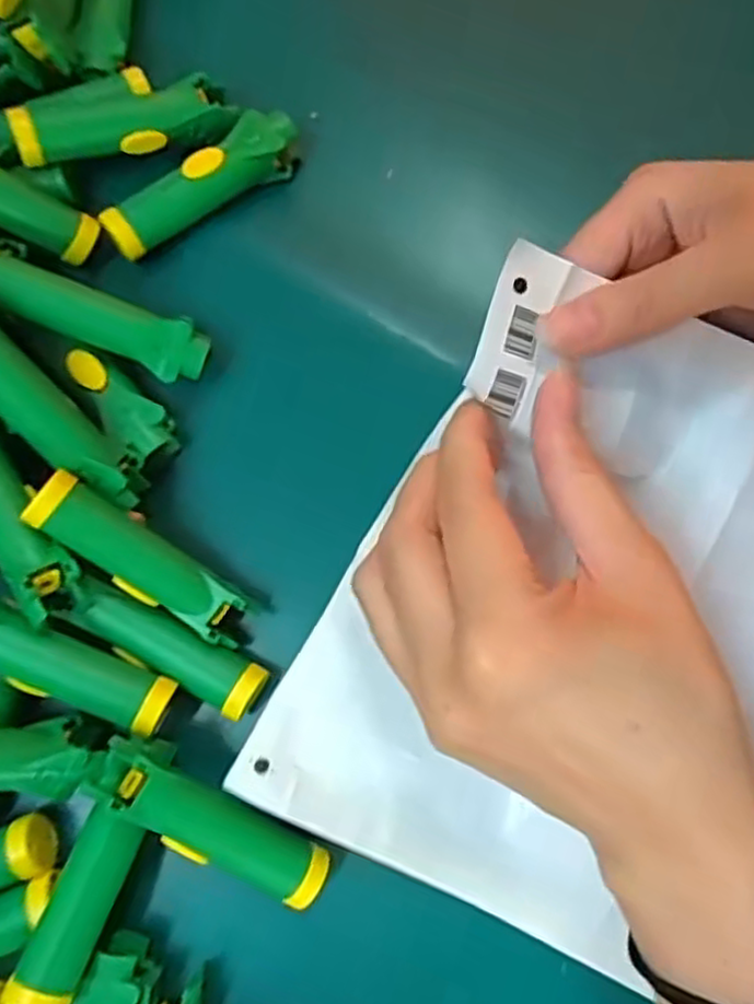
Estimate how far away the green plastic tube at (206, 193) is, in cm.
28.9
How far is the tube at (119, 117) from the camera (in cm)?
28.6
